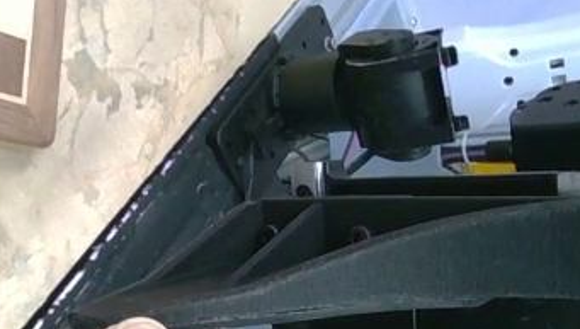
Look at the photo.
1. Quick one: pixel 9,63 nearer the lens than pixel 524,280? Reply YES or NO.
NO
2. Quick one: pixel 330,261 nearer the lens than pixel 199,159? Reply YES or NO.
YES
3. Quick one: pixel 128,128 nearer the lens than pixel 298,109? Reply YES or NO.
YES
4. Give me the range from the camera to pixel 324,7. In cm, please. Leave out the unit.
68.5
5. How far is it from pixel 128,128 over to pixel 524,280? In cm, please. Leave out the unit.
34.2
